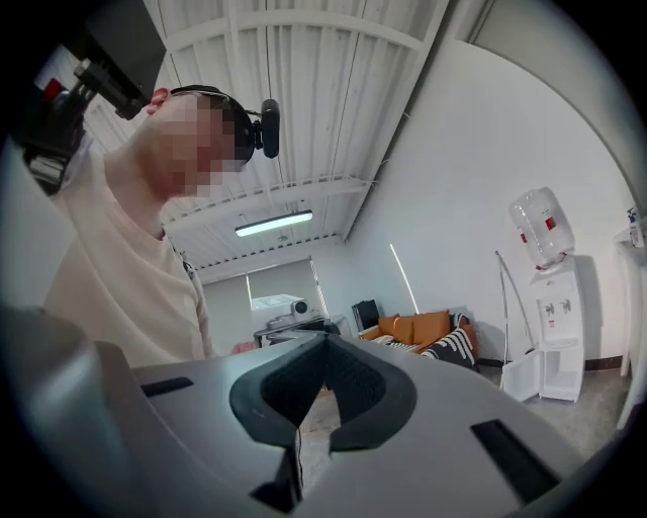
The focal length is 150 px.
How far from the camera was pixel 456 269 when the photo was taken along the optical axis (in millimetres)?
1273

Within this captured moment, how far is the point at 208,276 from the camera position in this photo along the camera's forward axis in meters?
3.452

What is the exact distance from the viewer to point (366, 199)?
266.5cm

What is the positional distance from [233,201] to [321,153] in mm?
1422

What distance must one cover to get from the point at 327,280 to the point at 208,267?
3221 mm

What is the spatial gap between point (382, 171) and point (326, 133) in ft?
3.321

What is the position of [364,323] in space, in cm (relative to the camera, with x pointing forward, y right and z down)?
(279.2, 74.7, 120.1)

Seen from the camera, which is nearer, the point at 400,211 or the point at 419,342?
the point at 419,342

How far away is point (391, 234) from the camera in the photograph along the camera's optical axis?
2233 millimetres

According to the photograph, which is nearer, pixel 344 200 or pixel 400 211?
pixel 400 211

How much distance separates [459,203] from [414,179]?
0.626m

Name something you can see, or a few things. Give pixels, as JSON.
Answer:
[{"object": "open door", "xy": [519, 380]}, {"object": "dispenser", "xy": [555, 303]}]

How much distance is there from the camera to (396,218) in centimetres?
202.4

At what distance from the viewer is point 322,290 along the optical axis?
3.607 metres

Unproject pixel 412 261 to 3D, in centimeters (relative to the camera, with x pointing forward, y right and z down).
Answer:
(191.6, 118.6, 0.4)

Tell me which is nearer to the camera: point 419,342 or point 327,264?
point 419,342

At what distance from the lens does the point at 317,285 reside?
12.293 ft

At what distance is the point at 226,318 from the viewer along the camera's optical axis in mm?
3373
